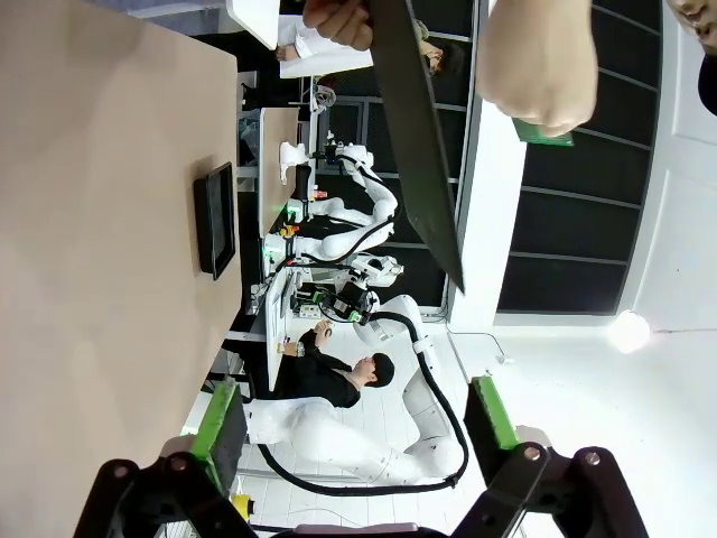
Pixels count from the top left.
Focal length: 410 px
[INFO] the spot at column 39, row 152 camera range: 23.9 cm
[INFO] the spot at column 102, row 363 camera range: 35.7 cm
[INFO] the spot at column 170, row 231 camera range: 53.8 cm
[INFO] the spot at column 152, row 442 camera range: 47.0 cm
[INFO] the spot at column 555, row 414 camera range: 383.8 cm
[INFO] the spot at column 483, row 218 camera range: 478.7 cm
